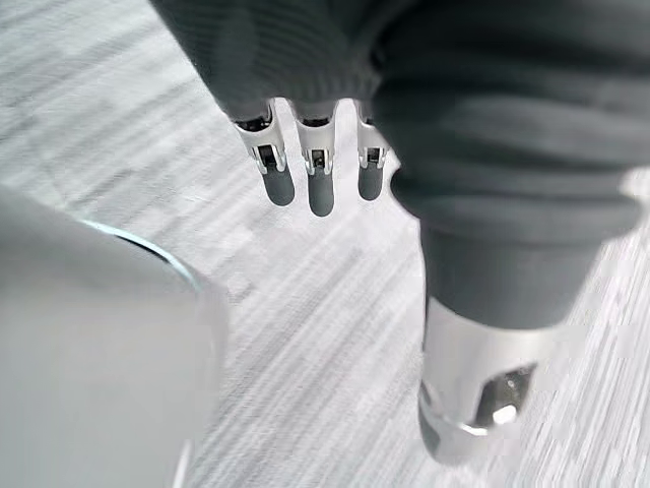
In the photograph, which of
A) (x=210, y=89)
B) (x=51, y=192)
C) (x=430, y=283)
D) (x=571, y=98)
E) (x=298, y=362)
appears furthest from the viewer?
(x=298, y=362)

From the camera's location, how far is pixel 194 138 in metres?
0.522

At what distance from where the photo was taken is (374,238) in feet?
2.239

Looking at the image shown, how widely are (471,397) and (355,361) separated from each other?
0.586 m

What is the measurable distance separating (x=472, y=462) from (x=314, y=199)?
86.5cm

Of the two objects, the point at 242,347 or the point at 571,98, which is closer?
the point at 571,98

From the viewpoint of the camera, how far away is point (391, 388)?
0.654m

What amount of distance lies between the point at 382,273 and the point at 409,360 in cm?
20.6

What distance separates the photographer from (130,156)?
0.474 metres

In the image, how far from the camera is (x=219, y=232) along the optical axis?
20.59 inches

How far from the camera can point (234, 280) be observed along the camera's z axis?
0.524 metres

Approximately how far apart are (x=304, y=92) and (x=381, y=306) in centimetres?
63.6

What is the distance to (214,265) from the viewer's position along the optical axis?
0.512m

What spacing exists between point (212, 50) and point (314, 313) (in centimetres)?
54.4

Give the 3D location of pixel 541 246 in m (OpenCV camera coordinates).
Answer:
(0.031, -0.001, 0.046)

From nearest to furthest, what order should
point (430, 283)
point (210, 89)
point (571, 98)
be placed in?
point (571, 98)
point (430, 283)
point (210, 89)

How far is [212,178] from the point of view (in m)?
0.528

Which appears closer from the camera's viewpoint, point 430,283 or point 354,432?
point 430,283

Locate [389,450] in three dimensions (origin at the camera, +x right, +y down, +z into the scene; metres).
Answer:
(0.116, 0.410, 0.631)

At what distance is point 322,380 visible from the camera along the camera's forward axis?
0.579 m

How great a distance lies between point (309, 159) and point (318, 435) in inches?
22.11

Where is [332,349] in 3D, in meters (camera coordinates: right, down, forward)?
(-0.001, 0.191, 0.598)

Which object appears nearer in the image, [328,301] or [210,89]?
[210,89]
